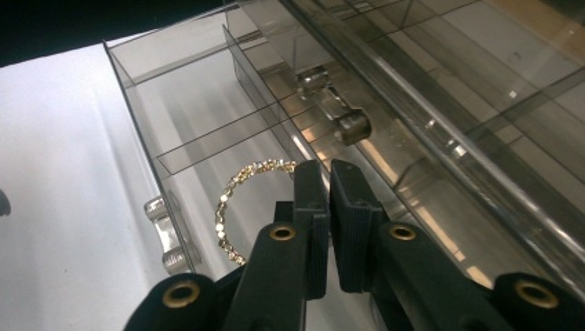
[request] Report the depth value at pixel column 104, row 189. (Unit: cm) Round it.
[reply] Roughly 19 cm from the viewpoint.
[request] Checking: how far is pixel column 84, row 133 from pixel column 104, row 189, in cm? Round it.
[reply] It comes to 5 cm.
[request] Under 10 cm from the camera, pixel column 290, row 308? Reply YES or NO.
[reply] YES.
